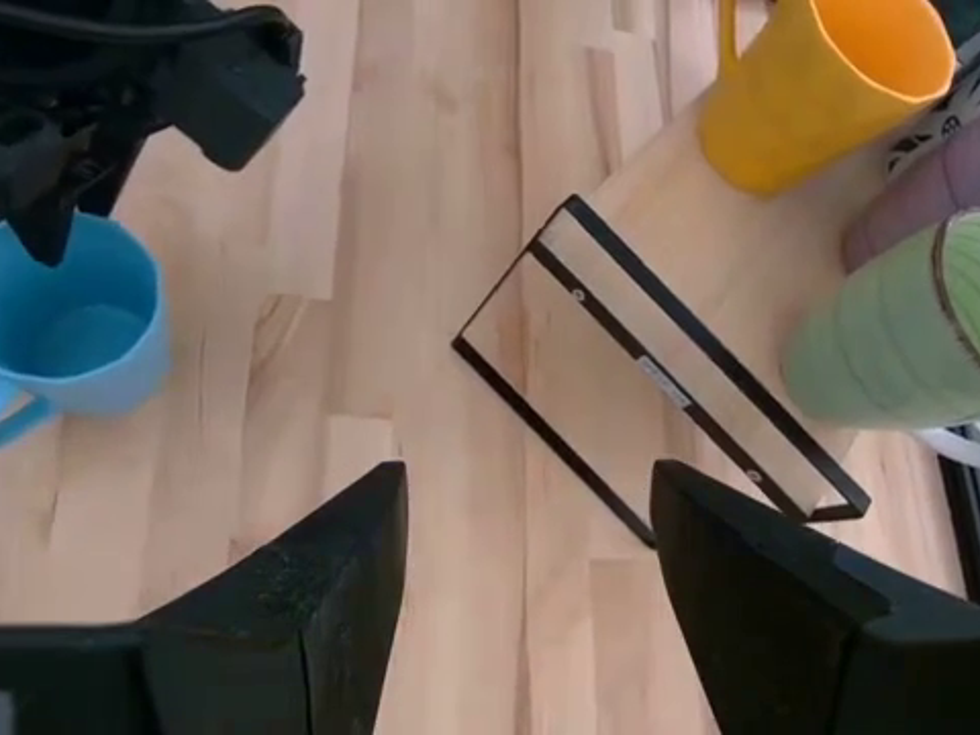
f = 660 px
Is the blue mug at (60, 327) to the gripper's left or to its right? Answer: The blue mug at (60, 327)? left.
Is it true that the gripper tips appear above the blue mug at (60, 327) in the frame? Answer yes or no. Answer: No.
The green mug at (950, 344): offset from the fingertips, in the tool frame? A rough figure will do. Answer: The gripper should go 18 cm to the right, 3 cm down and 15 cm forward.
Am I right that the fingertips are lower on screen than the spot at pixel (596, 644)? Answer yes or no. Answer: No.
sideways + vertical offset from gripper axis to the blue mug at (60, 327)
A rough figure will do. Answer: In the gripper's own frame, pointing the fingers straight at the blue mug at (60, 327) calls for a shift of 25 cm to the left and 6 cm down.
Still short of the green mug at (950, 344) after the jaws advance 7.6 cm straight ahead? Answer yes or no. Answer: yes
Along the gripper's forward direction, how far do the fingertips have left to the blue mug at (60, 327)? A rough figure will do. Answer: It's 27 cm.
